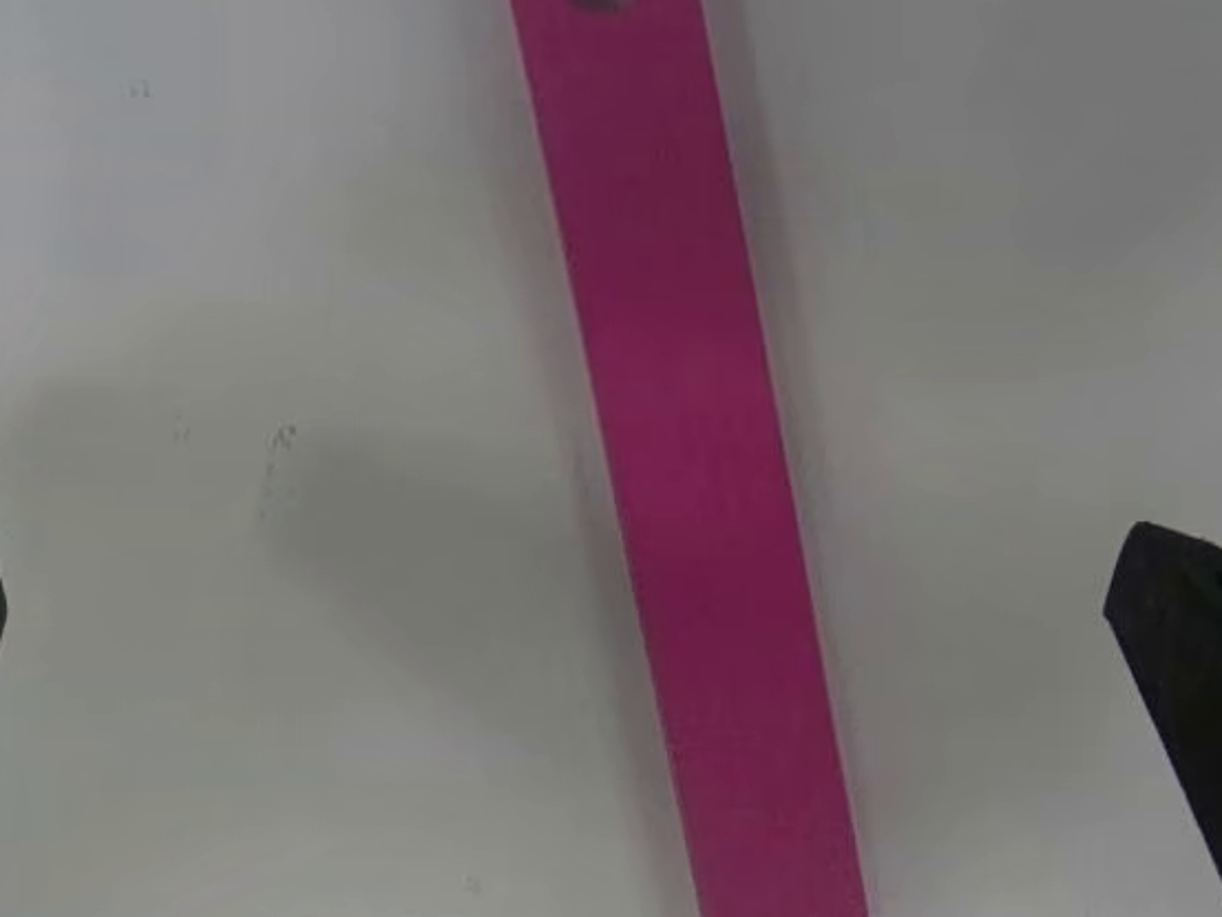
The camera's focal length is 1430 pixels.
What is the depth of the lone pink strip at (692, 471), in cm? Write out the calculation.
Actual span ≈ 1.8 cm
Endpoints: (613, 487), (785, 454)
Span in pixels = √((785 − 613)² + (487 − 454)²) = 175 px
Distance = focal length × actual span ÷ span in pixels = 1430 × 1.8 ÷ 175 = 14.7 cm
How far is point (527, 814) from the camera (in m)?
0.164
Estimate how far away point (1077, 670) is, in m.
0.160
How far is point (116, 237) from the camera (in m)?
0.149
